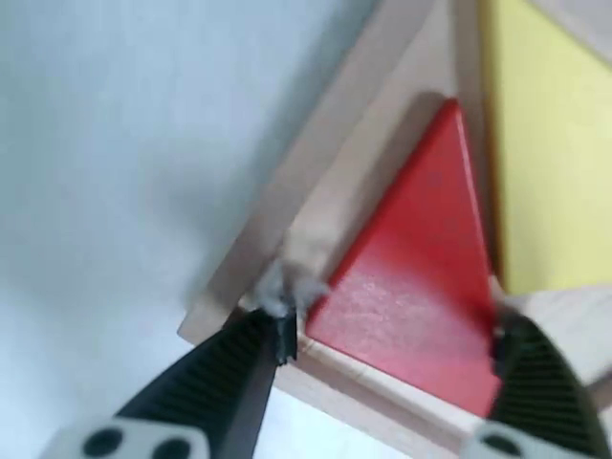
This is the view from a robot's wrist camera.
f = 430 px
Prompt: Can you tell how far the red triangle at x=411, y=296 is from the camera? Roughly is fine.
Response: Around 119 millimetres.

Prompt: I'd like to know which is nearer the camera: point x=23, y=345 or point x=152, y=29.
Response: Point x=152, y=29.

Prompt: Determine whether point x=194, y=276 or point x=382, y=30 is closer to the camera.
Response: Point x=382, y=30.

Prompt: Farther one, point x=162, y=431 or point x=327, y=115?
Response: Point x=327, y=115.

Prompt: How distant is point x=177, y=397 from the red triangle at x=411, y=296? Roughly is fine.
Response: Around 66 millimetres.

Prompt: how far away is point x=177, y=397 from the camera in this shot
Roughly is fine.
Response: Around 85 millimetres.

